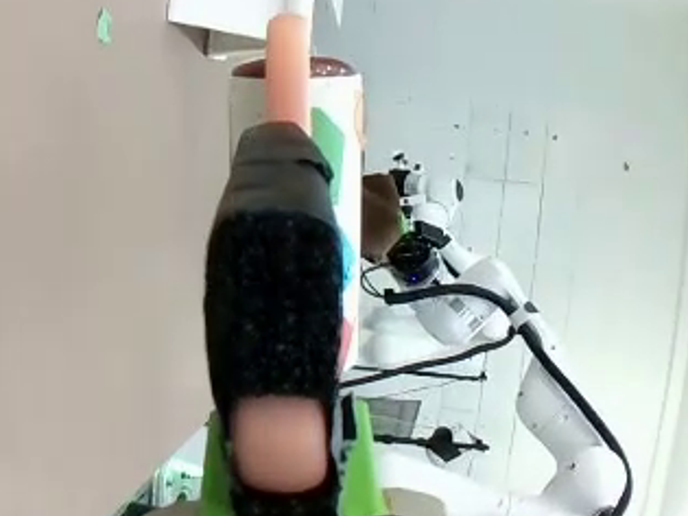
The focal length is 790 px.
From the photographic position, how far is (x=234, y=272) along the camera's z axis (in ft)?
0.327

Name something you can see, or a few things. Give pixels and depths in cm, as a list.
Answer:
- roller (274, 300): 10.1 cm

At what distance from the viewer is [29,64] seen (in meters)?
0.326

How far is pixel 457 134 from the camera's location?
12.725ft

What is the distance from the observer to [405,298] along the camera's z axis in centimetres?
134.6

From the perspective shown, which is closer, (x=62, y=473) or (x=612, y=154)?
(x=62, y=473)

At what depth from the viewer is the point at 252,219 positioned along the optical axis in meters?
0.098

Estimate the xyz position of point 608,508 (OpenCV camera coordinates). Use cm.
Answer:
(41.6, 38.4, 113.9)

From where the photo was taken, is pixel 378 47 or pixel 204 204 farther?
pixel 378 47

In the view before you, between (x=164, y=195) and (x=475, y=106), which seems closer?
(x=164, y=195)

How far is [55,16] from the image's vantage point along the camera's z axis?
0.346 meters

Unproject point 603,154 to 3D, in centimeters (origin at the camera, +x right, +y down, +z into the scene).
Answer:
(132.2, -51.7, 382.4)

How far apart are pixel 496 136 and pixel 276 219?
12.758 feet

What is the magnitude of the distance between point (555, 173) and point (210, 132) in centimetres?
337.5

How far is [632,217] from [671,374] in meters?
0.825

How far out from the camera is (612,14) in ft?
12.443

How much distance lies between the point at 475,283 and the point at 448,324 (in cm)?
10.2

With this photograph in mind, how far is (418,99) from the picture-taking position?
3.890 metres
